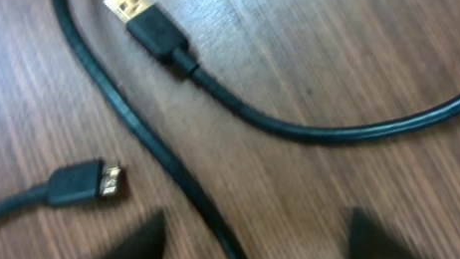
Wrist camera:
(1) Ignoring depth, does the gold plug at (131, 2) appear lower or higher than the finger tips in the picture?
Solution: higher
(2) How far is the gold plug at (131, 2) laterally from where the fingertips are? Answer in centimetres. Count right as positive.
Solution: -5.1
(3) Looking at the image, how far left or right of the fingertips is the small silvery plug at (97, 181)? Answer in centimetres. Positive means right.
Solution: -5.9
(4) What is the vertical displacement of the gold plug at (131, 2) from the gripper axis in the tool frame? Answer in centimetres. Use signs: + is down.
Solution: -5.5
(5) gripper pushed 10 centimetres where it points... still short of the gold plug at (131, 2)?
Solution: no
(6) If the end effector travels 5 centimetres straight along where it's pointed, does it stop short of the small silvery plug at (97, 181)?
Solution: no
